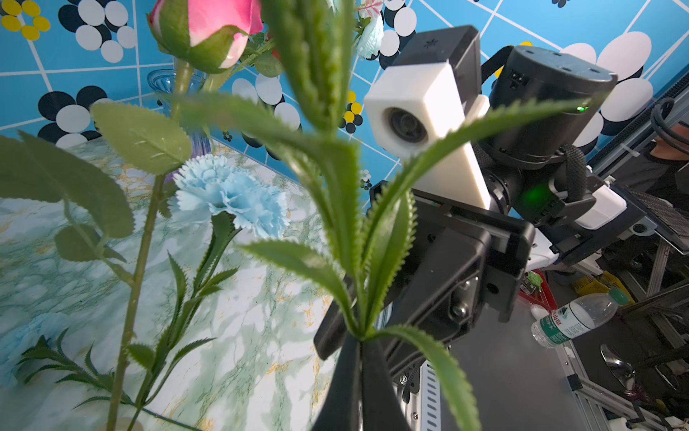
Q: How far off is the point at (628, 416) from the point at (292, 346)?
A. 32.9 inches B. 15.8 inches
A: A.
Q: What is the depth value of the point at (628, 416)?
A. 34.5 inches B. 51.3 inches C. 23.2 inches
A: C.
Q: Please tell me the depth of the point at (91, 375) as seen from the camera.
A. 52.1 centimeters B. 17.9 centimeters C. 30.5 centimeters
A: C.
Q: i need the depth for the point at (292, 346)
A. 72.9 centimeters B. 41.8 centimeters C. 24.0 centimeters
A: B.
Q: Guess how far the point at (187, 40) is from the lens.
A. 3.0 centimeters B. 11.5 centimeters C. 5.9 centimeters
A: B.
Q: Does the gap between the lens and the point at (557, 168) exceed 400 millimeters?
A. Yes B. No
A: B.
